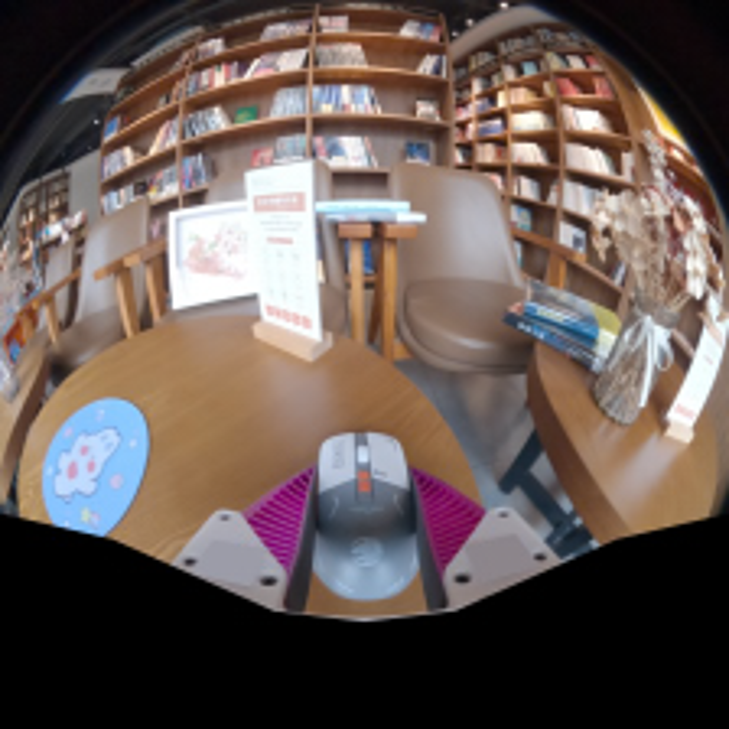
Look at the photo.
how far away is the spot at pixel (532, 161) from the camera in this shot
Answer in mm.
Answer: About 1646mm
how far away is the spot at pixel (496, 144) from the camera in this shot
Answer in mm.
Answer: About 2174mm
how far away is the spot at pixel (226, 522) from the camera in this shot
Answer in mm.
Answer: About 88mm
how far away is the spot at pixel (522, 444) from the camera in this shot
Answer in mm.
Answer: About 930mm
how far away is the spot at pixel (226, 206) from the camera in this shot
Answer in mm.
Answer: About 646mm
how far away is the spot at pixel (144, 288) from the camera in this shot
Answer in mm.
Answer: About 725mm
